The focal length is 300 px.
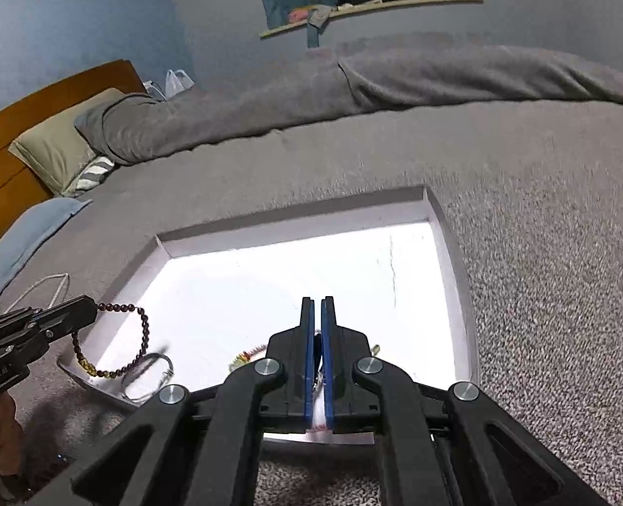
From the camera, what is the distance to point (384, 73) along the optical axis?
0.53 meters

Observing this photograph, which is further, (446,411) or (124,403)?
(124,403)

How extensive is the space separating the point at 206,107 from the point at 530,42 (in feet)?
7.20

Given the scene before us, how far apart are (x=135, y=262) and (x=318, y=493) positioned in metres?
0.28

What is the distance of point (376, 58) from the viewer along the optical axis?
557mm

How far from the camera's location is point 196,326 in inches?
9.19

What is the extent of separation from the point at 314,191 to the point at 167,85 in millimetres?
2078

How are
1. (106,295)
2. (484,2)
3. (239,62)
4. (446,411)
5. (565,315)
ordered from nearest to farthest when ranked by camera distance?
(446,411), (565,315), (106,295), (484,2), (239,62)

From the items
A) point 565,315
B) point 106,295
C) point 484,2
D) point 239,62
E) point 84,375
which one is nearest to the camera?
point 565,315

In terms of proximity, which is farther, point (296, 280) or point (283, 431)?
point (296, 280)

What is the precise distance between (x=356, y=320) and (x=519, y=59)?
2.026ft

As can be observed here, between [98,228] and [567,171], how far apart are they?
31.34 inches

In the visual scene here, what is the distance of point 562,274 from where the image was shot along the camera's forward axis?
155mm

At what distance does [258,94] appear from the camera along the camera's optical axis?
678mm

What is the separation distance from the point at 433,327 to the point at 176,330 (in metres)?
0.20

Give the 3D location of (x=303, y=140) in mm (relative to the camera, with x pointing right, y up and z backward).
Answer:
(-15, 210, -542)

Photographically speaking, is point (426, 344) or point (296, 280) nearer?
point (426, 344)

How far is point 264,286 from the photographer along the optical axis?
24.8 cm

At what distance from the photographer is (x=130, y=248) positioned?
1.335 feet

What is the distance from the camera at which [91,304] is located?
16.5 centimetres

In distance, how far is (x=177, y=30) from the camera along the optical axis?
69.56 inches

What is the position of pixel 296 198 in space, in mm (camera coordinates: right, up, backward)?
(-18, 64, -359)

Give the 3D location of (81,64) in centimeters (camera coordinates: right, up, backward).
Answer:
(-133.7, 104.6, -110.3)
